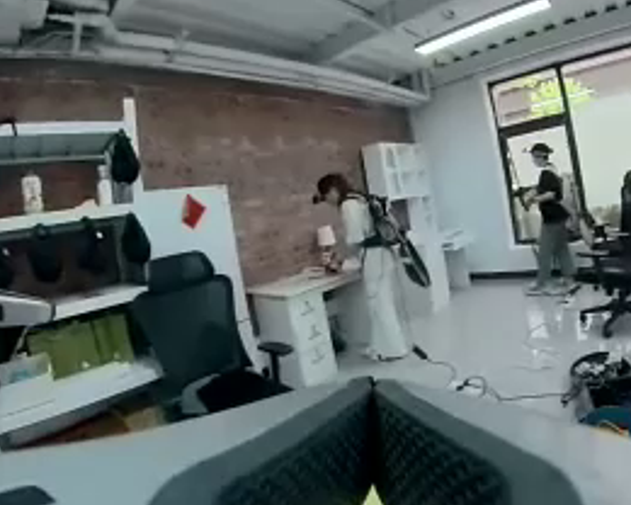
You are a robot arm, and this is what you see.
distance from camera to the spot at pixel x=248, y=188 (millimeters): 2963
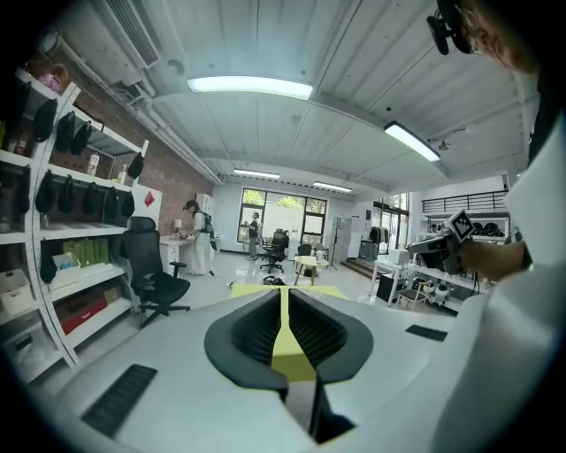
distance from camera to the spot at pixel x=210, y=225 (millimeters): 2479
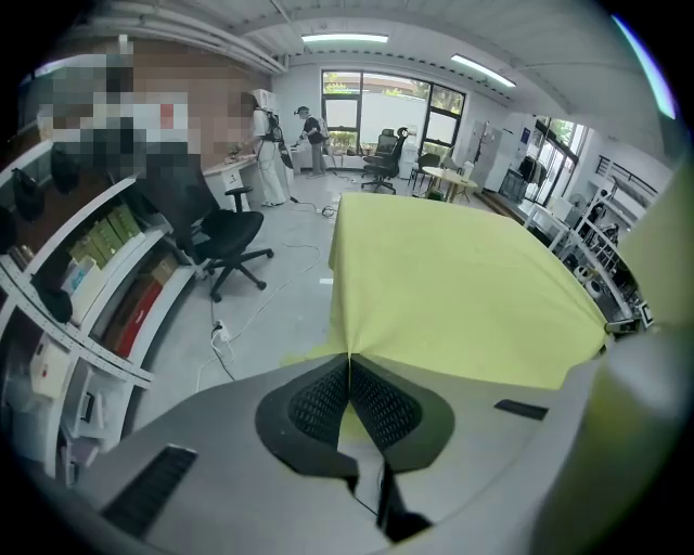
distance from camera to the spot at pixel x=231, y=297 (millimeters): 1111
